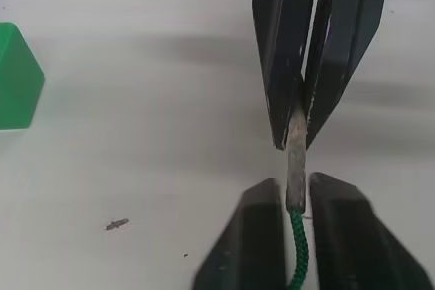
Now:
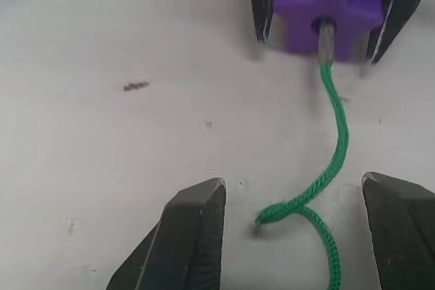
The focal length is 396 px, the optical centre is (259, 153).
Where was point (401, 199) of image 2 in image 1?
on the gripper
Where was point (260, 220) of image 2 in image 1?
moved
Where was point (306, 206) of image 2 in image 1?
moved
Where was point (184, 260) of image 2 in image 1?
on the gripper
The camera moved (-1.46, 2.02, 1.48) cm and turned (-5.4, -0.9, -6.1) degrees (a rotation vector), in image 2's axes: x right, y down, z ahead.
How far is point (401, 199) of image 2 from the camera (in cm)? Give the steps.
In image 1: it moves with the camera, so can't triangulate
Depth by eye: about 7.5 cm
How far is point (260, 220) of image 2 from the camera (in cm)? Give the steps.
In image 1: it moved, so can't triangulate
Depth by eye: about 10.1 cm
